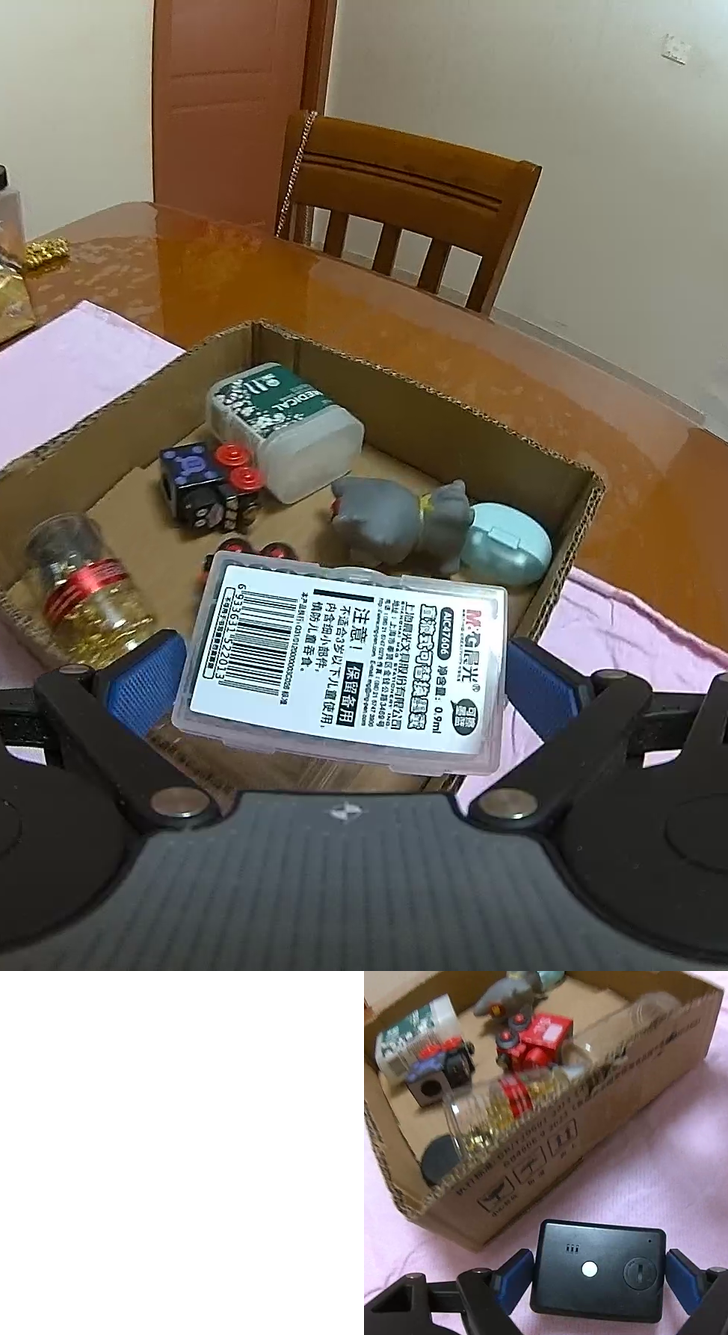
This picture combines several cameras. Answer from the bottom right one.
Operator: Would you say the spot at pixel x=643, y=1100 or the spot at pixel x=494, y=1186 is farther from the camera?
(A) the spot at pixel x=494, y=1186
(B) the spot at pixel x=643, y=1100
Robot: (B) the spot at pixel x=643, y=1100
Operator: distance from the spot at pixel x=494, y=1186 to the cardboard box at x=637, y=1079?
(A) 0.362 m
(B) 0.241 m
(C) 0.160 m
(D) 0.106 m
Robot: (D) 0.106 m
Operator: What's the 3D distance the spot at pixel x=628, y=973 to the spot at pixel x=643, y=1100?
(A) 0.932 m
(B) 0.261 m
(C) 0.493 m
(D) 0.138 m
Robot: (D) 0.138 m
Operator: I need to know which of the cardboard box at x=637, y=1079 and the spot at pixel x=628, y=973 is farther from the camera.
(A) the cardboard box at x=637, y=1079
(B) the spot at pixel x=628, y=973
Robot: (B) the spot at pixel x=628, y=973
